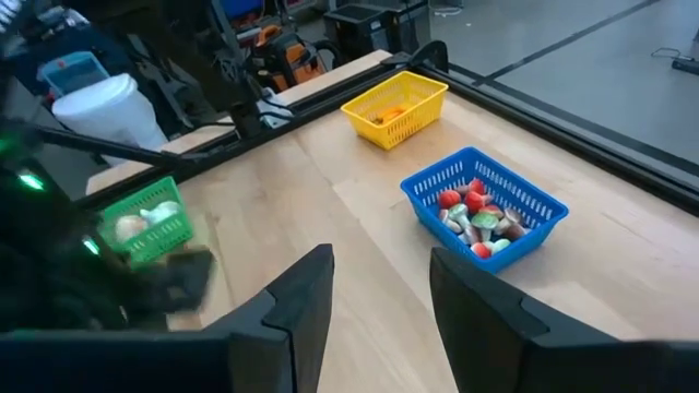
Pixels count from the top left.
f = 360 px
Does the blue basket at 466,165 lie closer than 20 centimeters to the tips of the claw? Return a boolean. False
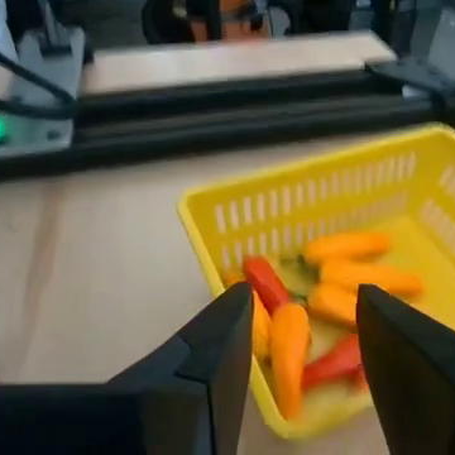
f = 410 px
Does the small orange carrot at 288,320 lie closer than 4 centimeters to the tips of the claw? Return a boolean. False
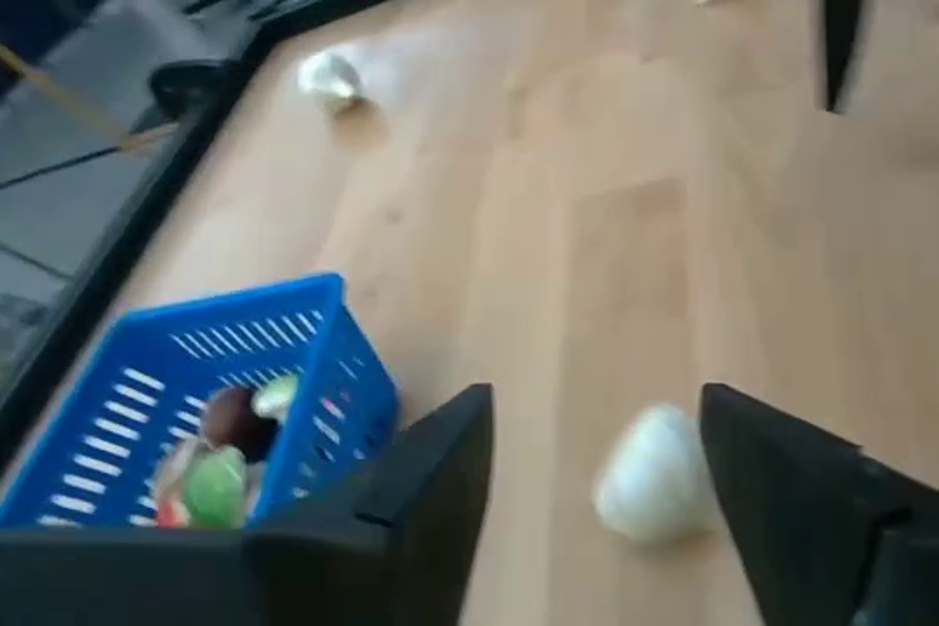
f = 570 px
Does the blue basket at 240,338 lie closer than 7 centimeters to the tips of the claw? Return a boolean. False
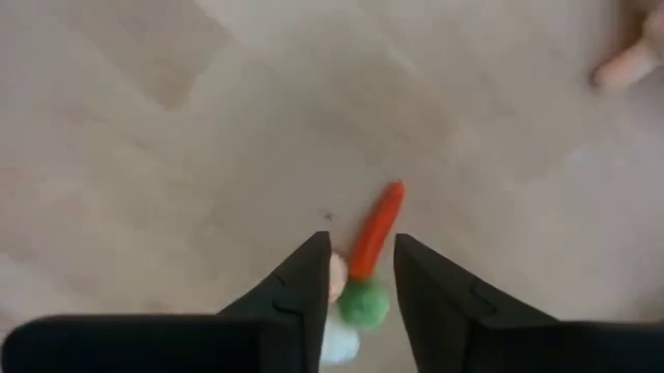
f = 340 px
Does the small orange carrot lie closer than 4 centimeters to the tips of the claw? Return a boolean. False
